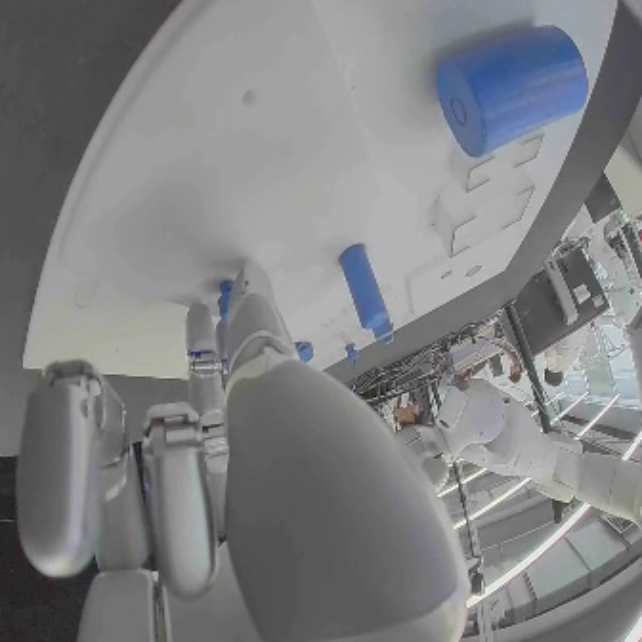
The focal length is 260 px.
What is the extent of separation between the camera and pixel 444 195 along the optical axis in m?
0.151

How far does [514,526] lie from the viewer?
2978 mm

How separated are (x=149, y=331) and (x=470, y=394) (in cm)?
41.0

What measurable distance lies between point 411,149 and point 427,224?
0.217 ft

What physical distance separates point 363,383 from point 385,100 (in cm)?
74.8

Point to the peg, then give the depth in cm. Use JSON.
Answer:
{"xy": [362, 283], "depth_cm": 14.6}

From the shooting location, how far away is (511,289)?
0.503 metres

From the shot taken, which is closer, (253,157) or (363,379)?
(253,157)

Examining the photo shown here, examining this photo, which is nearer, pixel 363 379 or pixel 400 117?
pixel 400 117

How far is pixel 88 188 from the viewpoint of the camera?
0.204 feet

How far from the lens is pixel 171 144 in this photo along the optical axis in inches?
2.75

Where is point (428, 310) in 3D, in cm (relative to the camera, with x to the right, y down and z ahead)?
(14.9, -1.5, 34.5)

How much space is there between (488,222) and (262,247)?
15.5 centimetres

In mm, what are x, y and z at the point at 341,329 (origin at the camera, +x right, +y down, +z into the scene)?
(22, 8, 287)

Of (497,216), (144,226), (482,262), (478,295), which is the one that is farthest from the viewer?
(478,295)

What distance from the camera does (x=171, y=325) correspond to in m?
0.156

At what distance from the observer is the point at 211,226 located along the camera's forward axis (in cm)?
10.6

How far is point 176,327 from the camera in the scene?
0.161 metres

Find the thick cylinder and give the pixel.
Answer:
[505,90]
